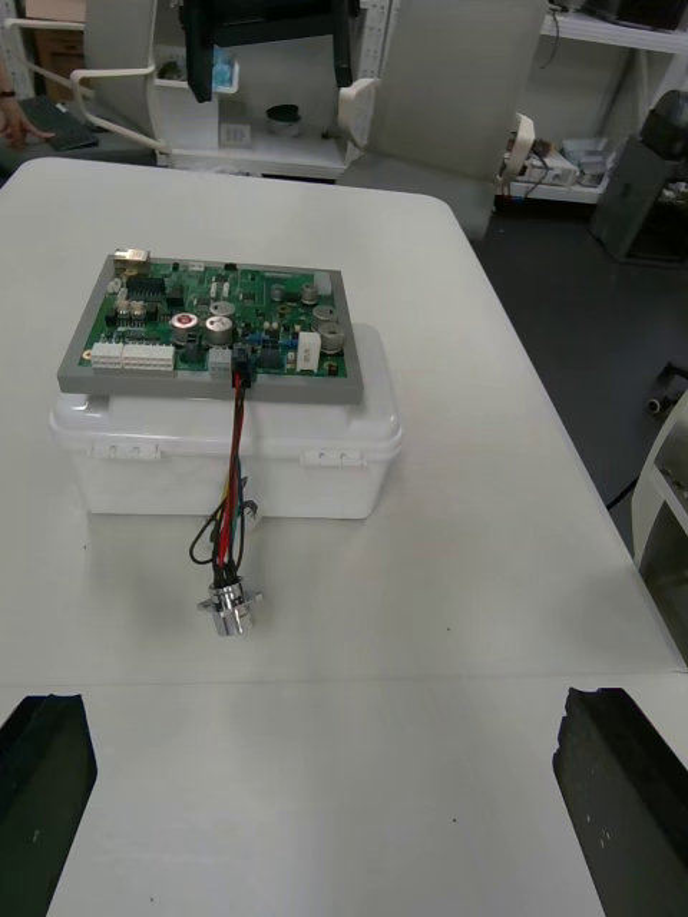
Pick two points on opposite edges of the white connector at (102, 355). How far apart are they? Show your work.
Real size ~ 1.9 cm
Edges: (91, 355), (121, 355)
Size in the image = 121 - 91 = 30 px
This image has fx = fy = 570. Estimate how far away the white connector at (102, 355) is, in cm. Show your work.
Distance from the camera = focal length * real size / size in the image = 570 * 1.9 / 30 = 36.1 cm
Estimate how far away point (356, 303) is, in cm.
75.5
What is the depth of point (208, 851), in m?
0.310
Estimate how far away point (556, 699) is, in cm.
40.0
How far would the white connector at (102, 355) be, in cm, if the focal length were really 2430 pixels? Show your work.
Distance from the camera = focal length * real size / size in the image = 2430 * 1.9 / 30 = 153.9 cm
